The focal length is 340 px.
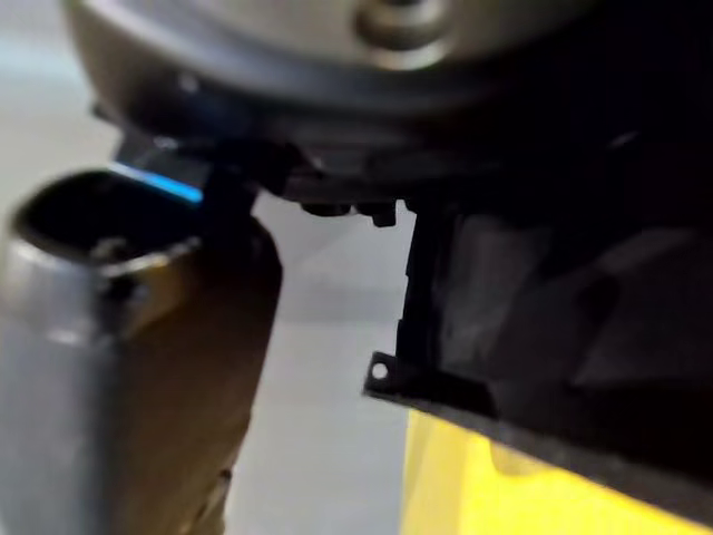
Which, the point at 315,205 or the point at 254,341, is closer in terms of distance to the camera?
the point at 254,341

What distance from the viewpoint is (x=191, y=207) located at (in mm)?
51

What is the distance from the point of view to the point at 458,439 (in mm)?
222

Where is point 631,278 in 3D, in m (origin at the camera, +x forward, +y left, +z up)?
(0.051, -0.040, -0.001)

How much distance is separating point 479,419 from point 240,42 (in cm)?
7.3

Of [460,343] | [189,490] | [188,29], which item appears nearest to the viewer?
[188,29]

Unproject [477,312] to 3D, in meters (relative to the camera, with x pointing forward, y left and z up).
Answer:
(0.085, -0.028, -0.010)

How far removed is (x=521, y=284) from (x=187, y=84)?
6.9 cm

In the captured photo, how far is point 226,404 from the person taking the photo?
2.41 inches

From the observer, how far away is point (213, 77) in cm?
4.6

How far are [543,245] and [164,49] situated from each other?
0.069 metres

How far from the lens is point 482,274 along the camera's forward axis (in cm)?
8.4

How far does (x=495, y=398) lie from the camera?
71 mm

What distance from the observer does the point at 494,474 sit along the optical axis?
16.4cm

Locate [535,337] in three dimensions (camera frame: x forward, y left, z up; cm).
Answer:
(6.6, -3.3, -1.2)

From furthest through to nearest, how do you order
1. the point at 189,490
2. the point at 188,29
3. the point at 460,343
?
the point at 460,343 > the point at 189,490 > the point at 188,29

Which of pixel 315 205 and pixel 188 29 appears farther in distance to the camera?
pixel 315 205

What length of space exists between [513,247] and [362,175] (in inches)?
1.44

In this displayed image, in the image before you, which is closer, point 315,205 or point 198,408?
point 198,408

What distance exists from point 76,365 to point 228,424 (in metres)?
0.031

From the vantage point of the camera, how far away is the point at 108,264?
0.038 m

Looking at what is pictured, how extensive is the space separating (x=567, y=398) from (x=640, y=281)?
0.021 meters

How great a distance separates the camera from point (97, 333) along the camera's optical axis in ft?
0.132
